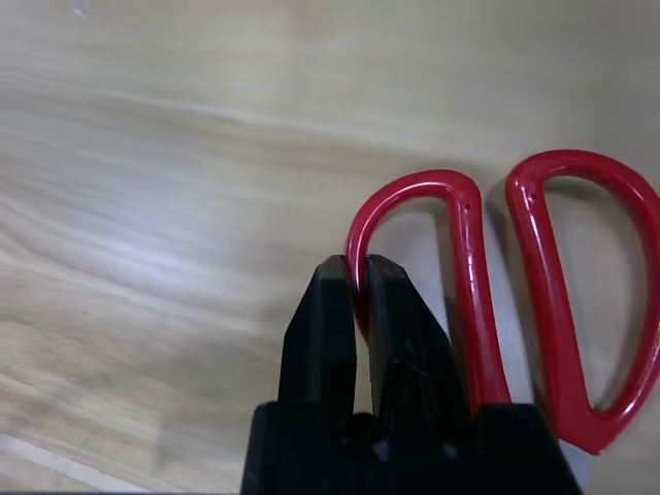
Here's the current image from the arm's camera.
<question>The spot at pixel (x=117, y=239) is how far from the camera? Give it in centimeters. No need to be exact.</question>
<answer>About 16 cm from the camera.</answer>
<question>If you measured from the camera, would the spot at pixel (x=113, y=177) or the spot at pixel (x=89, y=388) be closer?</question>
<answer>Looks like the spot at pixel (x=89, y=388).</answer>
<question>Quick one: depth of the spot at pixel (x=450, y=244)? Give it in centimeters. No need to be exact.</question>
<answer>Roughly 14 cm from the viewpoint.</answer>
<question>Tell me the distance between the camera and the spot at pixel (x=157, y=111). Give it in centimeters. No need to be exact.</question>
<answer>Estimated at 17 cm.</answer>
